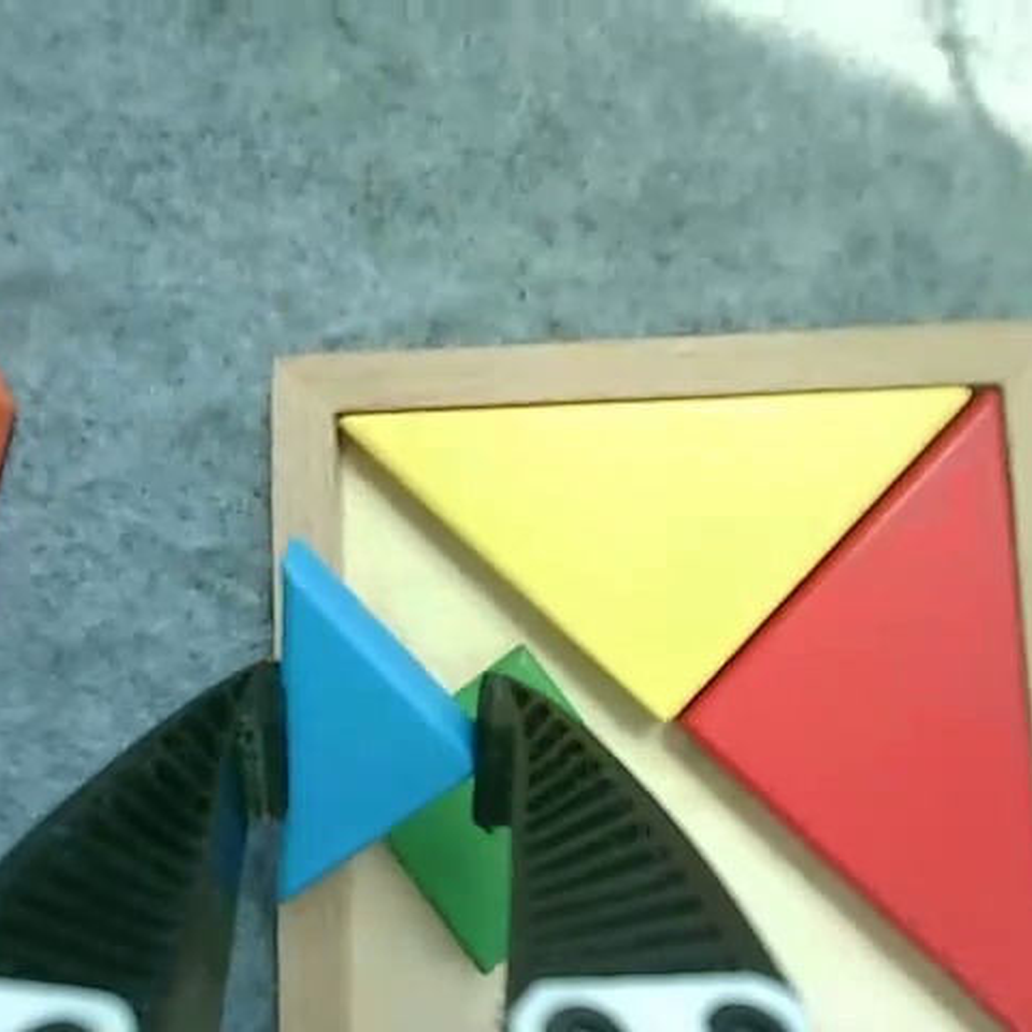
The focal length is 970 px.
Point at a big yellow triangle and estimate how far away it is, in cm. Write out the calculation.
Position in the image: (648, 517)
Opposite edges: (655, 401), (670, 719)
Span in the image = √((670 - 655)² + (719 - 401)²) = 318 px
Physical span ≈ 4.8 cm
Distance = focal length · physical span / span in the image = 970 · 4.8 / 318 = 14.6 cm
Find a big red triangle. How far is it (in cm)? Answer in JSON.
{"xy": [906, 689], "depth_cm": 14.1}
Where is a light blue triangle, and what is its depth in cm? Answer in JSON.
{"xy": [351, 701], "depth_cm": 12.2}
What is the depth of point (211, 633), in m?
0.163
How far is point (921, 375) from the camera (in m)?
0.146
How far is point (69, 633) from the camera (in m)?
0.165
